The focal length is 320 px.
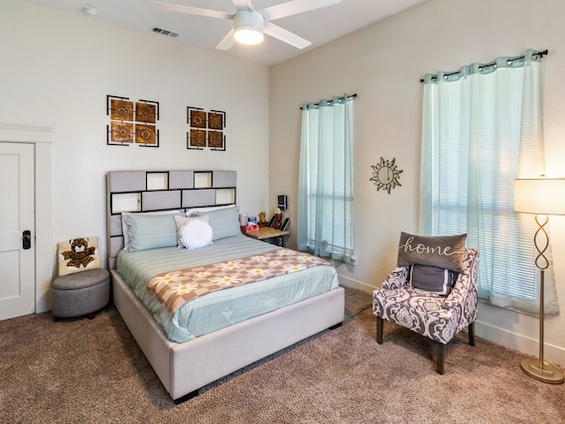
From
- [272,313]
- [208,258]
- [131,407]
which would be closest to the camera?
[131,407]

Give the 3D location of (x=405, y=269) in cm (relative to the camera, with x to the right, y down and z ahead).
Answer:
(117, 55, 301)

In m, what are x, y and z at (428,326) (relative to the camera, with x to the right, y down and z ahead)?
(1.11, 0.87, 2.39)

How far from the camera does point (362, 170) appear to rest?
13.0ft

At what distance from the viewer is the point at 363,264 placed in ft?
13.3

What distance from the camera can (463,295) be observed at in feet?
8.21

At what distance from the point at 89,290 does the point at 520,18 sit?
468 centimetres

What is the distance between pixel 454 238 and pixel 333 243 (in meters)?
1.77

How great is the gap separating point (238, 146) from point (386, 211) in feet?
8.35

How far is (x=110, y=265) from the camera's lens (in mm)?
3827

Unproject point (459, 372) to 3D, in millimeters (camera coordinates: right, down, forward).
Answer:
(1359, 1235, 2414)

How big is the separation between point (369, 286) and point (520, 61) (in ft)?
9.01

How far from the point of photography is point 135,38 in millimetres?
4024

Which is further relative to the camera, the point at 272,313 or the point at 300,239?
the point at 300,239

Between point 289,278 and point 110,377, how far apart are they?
5.02 ft

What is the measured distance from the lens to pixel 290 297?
2.78m

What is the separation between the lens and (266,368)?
2532 millimetres

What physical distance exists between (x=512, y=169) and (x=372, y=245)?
1.71m

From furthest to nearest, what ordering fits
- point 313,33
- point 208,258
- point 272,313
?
point 313,33 → point 208,258 → point 272,313

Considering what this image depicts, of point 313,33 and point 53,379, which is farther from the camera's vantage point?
point 313,33

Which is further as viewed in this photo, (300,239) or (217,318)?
(300,239)

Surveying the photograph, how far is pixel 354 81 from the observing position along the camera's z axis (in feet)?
13.1

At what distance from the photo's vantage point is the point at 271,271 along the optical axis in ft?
9.38
